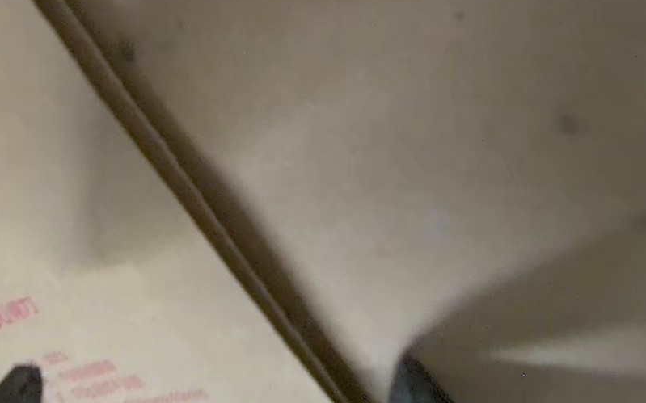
The surface at (355, 200) — depth?
=> 8.5 cm.
Work out how far the surface at (251, 129) is from the surface at (491, 251).
=> ~3.8 cm
How far from the camera would you say the surface at (491, 251) is?
=> Its depth is about 8.6 cm.
How much distance separates the camera from the surface at (251, 129)?
=> That's 8.1 cm.
Estimate the distance from the camera to the surface at (240, 119).
=> About 8.1 cm from the camera.
Distance of the surface at (453, 338) from the lens?
=> Close to 9.7 cm.
